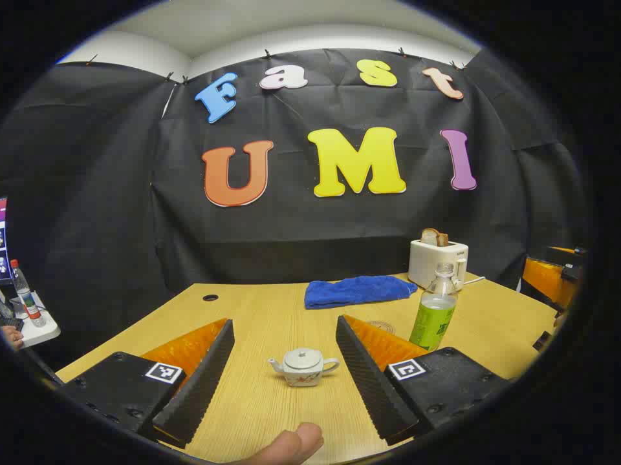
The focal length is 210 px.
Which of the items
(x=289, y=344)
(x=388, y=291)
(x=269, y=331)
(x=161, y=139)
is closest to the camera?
(x=289, y=344)

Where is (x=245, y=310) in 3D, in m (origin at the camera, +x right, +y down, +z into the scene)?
(-0.173, 0.245, 0.511)

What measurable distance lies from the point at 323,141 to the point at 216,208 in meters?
0.504

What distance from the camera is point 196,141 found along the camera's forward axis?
754 mm

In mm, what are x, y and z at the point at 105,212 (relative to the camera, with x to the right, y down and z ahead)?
(-757, -96, 485)

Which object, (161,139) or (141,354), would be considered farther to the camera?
(161,139)

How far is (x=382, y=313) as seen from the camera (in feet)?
1.519

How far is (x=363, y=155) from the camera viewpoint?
0.701 metres

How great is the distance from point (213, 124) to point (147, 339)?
0.972 meters

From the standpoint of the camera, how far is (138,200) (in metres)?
0.645

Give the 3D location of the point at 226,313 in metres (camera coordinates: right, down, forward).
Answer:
(-0.220, 0.249, 0.482)

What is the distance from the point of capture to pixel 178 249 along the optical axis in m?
0.748

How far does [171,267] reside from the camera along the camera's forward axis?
741 millimetres

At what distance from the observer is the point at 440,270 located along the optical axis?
0.234 m

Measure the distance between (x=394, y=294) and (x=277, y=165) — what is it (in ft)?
2.096

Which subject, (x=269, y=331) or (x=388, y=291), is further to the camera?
(x=388, y=291)

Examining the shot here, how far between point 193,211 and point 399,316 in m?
0.822

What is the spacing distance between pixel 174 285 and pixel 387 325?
847mm

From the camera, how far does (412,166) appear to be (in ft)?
2.247

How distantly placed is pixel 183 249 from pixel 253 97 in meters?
0.858

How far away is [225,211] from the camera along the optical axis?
736 millimetres

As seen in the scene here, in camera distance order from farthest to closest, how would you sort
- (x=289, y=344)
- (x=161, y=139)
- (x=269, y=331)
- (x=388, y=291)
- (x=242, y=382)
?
(x=161, y=139) > (x=388, y=291) > (x=269, y=331) > (x=289, y=344) > (x=242, y=382)

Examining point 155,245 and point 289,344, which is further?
point 155,245
